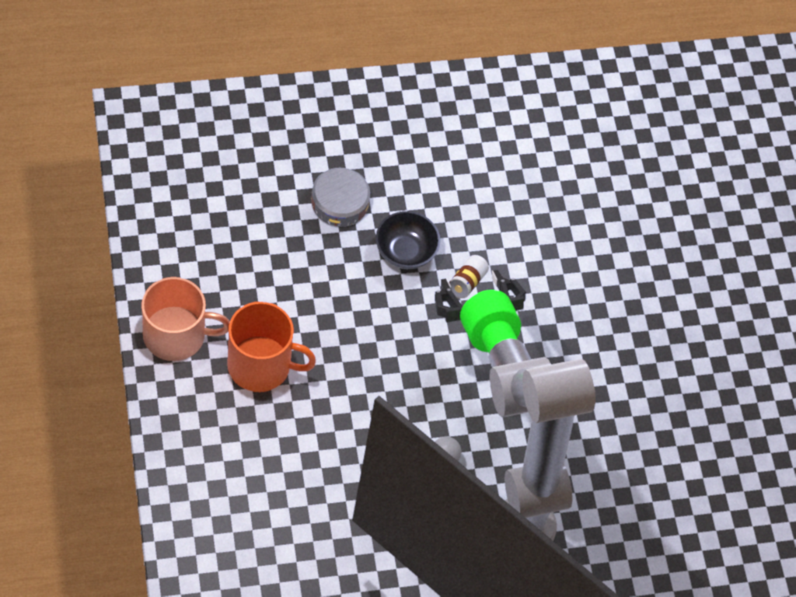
Tell me how far it is between pixel [575, 577] and the battery near [469, 276]. (Unit: cm)

about 63 cm

What's the distance to the can near [340, 197] from the camera position in cm?

about 302 cm

Between the mug near [263, 347] and the can near [340, 197], how far is it in cm?

about 26 cm

